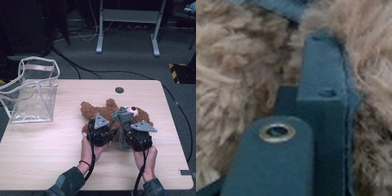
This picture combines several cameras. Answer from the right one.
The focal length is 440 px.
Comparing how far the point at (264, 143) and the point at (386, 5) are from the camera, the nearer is the point at (264, 143).
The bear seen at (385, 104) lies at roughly 8 cm from the camera.
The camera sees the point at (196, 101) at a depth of 12 cm.
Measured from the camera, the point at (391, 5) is 9 cm away.
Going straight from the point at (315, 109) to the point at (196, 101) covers 6 cm.
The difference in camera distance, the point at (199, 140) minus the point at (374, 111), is 4 cm.
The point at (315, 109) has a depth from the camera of 8 cm.
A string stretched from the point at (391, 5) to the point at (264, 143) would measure 5 cm.
